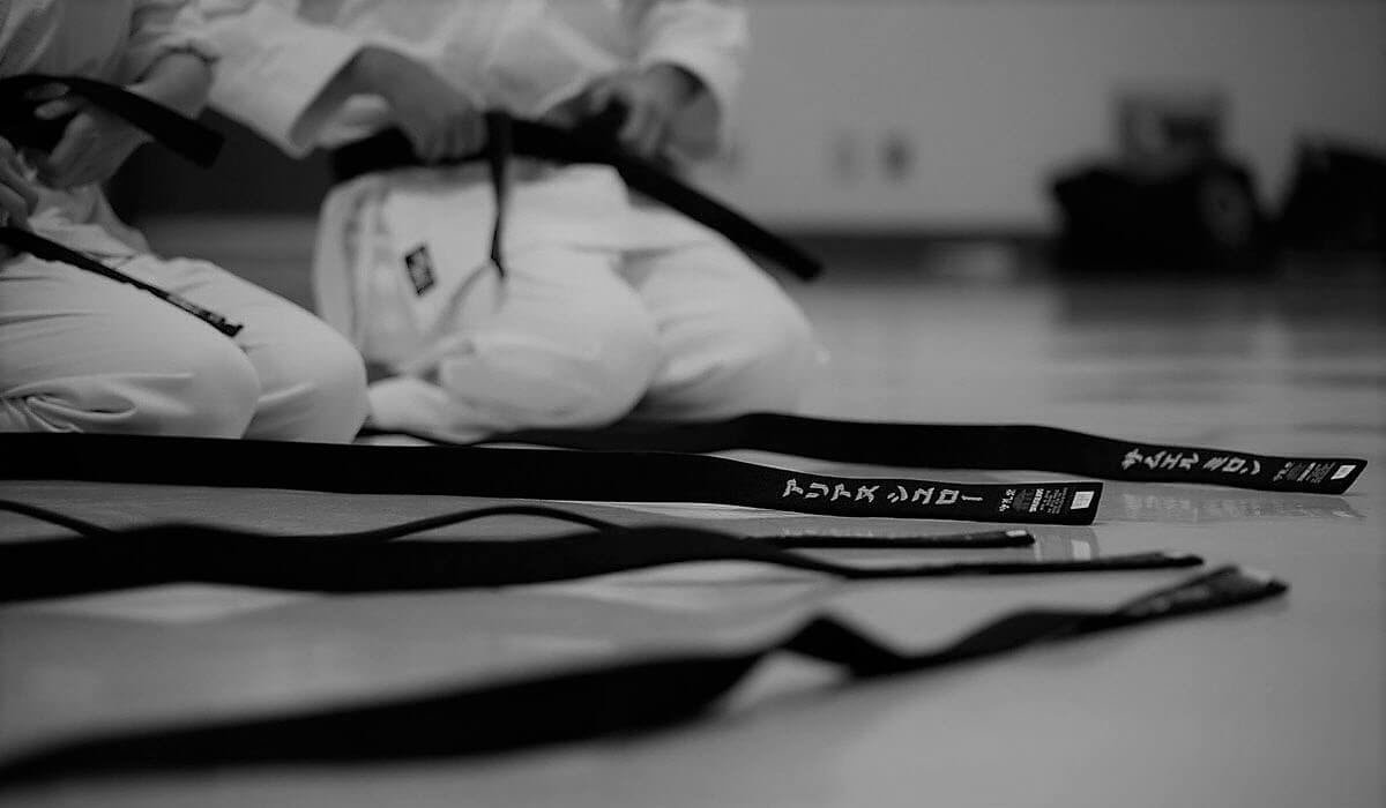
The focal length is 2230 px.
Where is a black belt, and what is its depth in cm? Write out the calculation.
Location: (962, 448)
Endpoints: (436, 441), (1357, 469)
Apparent size = sqrt((1357 - 436)**2 + (469 - 441)**2) = 921 px
Physical size ~ 95.0 cm
Distance = focal length * physical size / apparent size = 2230 * 95.0 / 921 = 230.0 cm
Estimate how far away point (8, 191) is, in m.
2.181
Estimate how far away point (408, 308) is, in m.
2.660
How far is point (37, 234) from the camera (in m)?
2.216
